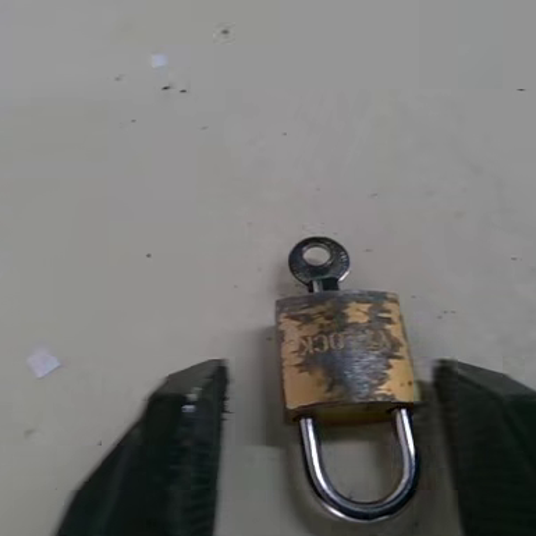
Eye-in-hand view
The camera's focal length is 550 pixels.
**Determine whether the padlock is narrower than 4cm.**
Yep.

